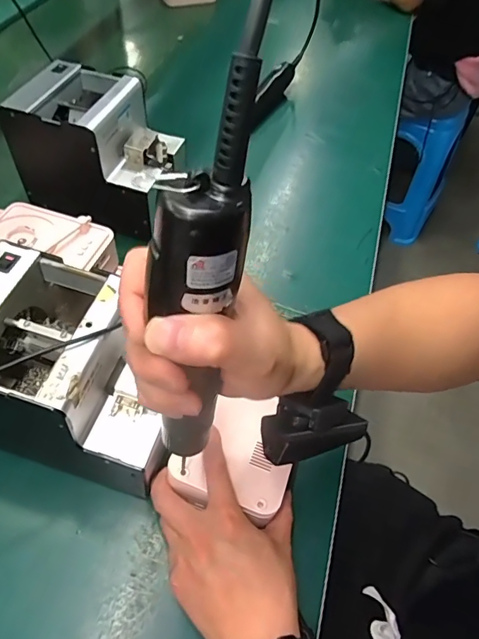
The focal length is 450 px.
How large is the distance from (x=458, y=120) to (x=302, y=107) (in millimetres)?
873

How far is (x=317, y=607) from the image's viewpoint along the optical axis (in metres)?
0.343

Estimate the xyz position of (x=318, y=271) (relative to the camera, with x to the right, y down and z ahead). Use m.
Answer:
(0.104, -0.062, 0.609)

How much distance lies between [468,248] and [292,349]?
169.6 centimetres

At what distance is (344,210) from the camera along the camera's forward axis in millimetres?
686

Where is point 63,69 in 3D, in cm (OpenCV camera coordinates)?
(-21.8, -30.5, 55.9)

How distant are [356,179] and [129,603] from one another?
2.160ft

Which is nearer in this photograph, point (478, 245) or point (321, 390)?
point (321, 390)

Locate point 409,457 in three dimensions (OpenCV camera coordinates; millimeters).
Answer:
(476, 395, 1263)

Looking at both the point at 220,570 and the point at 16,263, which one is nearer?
the point at 220,570

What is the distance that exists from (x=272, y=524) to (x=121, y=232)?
0.411 m

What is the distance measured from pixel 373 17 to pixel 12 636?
1.403 metres

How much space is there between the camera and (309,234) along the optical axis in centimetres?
64.6

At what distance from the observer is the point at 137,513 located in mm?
393

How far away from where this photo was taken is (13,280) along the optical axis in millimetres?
348

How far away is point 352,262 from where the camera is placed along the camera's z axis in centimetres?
62.0

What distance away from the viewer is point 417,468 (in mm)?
1263

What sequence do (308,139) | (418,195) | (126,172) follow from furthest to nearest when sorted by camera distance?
1. (418,195)
2. (308,139)
3. (126,172)

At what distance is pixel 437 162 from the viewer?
1545 millimetres

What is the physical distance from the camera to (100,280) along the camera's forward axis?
0.369 metres

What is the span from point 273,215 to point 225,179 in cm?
49.7

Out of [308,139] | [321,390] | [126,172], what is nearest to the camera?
[321,390]
